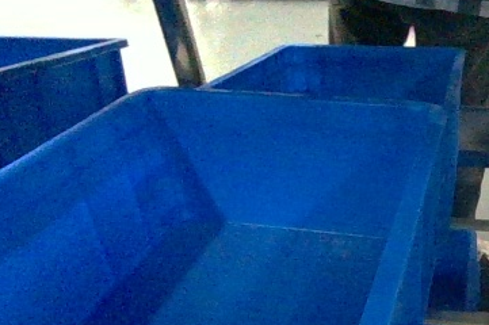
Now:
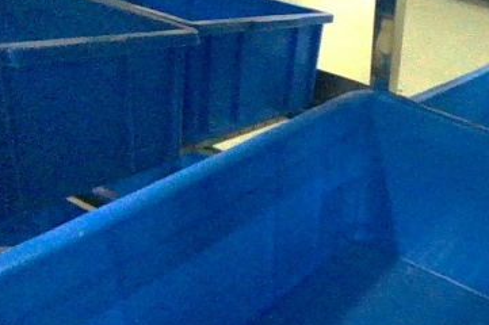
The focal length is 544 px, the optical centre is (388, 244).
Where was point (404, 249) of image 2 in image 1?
[226, 215]
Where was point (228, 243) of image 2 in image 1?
[47, 237]
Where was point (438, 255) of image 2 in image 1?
[252, 210]
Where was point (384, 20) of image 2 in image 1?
[176, 34]
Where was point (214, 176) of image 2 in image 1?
[8, 184]
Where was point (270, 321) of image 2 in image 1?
[118, 300]
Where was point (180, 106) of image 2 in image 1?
out of view
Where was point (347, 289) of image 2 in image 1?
[183, 258]
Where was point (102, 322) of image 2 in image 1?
out of view
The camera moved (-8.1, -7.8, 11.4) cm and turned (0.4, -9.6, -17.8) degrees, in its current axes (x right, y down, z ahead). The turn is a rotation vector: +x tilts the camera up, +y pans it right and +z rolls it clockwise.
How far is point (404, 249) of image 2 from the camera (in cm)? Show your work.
Same point in image 1: (226, 215)
Lens distortion: small
Without the rotation = (226, 215) rotated by (-0.4, 9.6, 17.8) degrees = (335, 187)
Disparity in x = 335 - 404 = -69 px
Pixels from centre = 335 - 388 = -53 px
Depth = (focal length × move right - pixels from centre × move ahead) / disparity = (544 × (-8.1) - (-53) × 11.4) / (-69) = (-4406.4 - (-604.2)) / (-69) = -3802.2 / (-69) = 55.1 cm
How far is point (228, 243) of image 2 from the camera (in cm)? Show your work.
Same point in image 1: (47, 237)
Lens distortion: small
Without the rotation = (47, 237) rotated by (-0.4, 9.6, 17.8) degrees = (178, 159)
Disparity in y = 159 - 243 = -84 px
Pixels from centre = 159 - 244 = -85 px
Depth = (focal length × move down - pixels from centre × move ahead) / disparity = (544 × (-7.8) - (-85) × 11.4) / (-84) = (-4243.2 - (-969)) / (-84) = -3274.2 / (-84) = 39.0 cm
